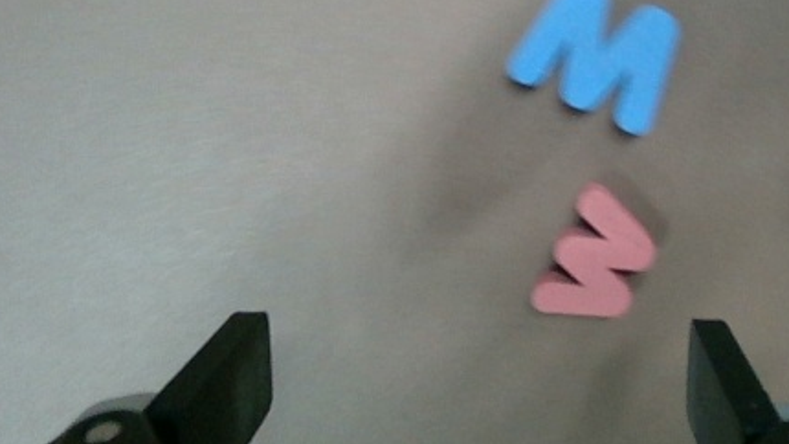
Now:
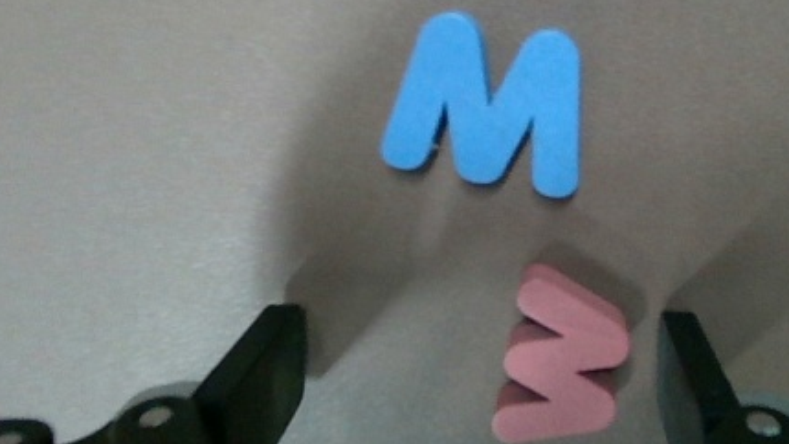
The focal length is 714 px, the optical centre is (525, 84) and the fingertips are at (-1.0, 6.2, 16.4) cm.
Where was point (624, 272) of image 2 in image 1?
[662, 204]
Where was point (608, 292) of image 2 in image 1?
[648, 217]
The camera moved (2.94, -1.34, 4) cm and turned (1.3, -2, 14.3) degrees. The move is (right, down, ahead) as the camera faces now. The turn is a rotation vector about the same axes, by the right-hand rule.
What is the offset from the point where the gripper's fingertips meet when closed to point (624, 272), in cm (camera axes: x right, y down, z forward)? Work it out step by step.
Match in image 1: (662, 204)
Lens distortion: small
Without the rotation = (662, 204) rotated by (-1.3, 2, -14.3) degrees = (716, 180)
Shift in x = 716 - 624 = 92 px
Pixels from centre = 716 - 525 = 191 px
Depth = (focal length * move right - pixels from centre * move ahead) / shift = (714 * 2.94 - 191 * 4) / 92 = (2099.16 - 764) / 92 = 1335.16 / 92 = 14.5 cm
Right of the camera = (x - centre x) * depth / focal length = (624 - 525) * 14.5 / 714 = 2.0 cm
Down from the camera = (y - centre y) * depth / focal length = (272 - 84) * 14.5 / 714 = 3.8 cm
Offset = (right, down, depth) - fingertips = (2.0, 3.8, 14.5) - (-1.0, 6.2, 16.4) = (3.0, -2.4, -1.9) cm
Would closing now pinch that exact spot? no
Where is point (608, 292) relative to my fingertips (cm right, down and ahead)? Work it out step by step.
Match in image 1: (648, 217)
Lens distortion: small
Without the rotation = (648, 217) rotated by (-1.3, 2, -14.3) degrees = (706, 197)
Shift in x = 706 - 608 = 98 px
Pixels from centre = 706 - 525 = 181 px
Depth = (focal length * move right - pixels from centre * move ahead) / shift = (714 * 2.94 - 181 * 4) / 98 = (2099.16 - 724) / 98 = 1375.16 / 98 = 14.0 cm
Right of the camera = (x - centre x) * depth / focal length = (608 - 525) * 14.0 / 714 = 1.6 cm
Down from the camera = (y - centre y) * depth / focal length = (292 - 84) * 14.0 / 714 = 4.1 cm
Offset = (right, down, depth) - fingertips = (1.6, 4.1, 14.0) - (-1.0, 6.2, 16.4) = (2.6, -2.1, -2.4) cm
Would closing now pinch that exact spot? no
